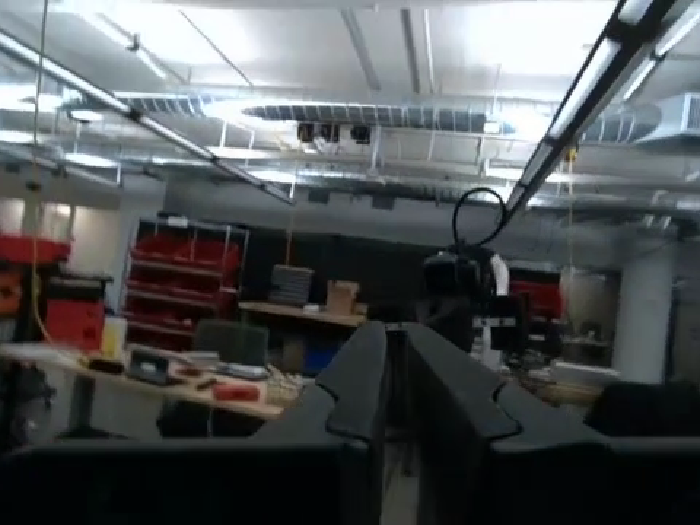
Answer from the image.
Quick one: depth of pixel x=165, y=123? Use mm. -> 4783 millimetres.
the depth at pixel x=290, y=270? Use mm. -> 6118 millimetres.
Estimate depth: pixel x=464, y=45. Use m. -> 3.18 metres.
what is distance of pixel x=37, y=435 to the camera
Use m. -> 3.14 metres.
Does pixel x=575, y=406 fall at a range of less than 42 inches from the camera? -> No.
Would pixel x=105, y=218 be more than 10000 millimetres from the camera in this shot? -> No.
